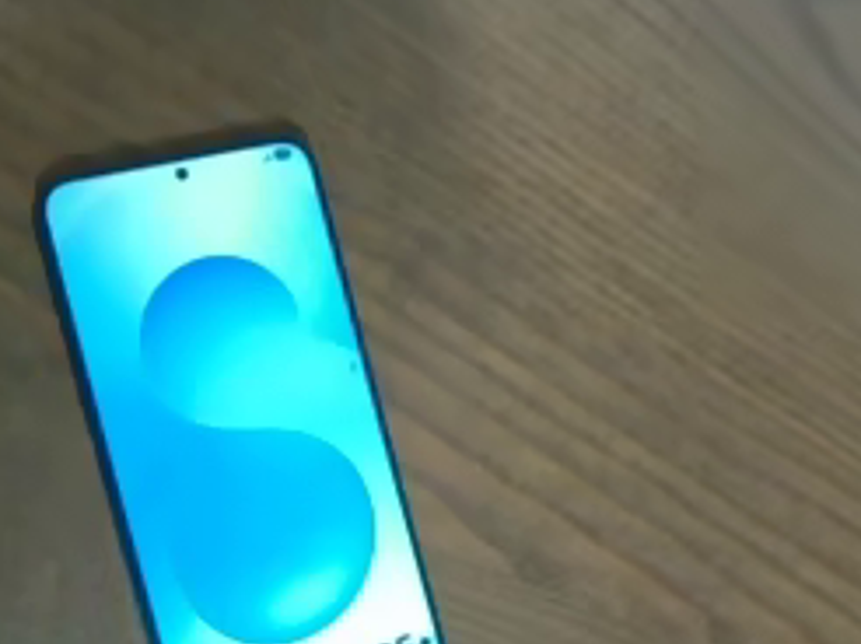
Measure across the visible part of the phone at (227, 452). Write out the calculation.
Actual size ~ 7.3 cm
Edge pixels: (108, 485), (378, 411)
Size in the image = sqrt((378 - 108)**2 + (485 - 411)**2) = 280 px
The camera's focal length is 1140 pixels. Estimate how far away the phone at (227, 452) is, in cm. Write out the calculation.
Distance = focal length * actual size / size in the image = 1140 * 7.3 / 280 = 29.7 cm
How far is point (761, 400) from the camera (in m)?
0.40
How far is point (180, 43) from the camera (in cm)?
30.7
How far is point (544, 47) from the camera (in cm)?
37.1
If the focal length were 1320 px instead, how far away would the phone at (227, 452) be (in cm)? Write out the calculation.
Distance = focal length * actual size / size in the image = 1320 * 7.3 / 280 = 34.4 cm
